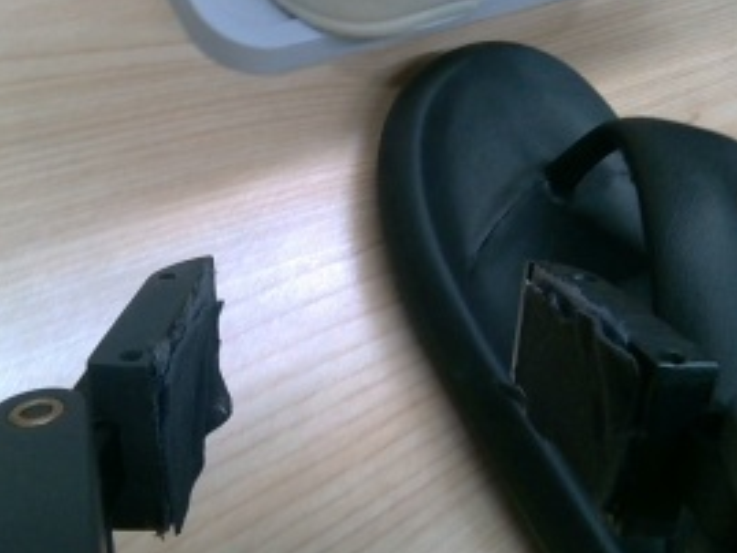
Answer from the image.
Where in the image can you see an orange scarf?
not in frame
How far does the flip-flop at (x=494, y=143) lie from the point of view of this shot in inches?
7.8
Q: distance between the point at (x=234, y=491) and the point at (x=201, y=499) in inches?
0.3
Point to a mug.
no mug in view
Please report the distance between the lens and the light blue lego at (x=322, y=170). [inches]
not visible
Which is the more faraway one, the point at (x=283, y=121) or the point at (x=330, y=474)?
point at (x=283, y=121)
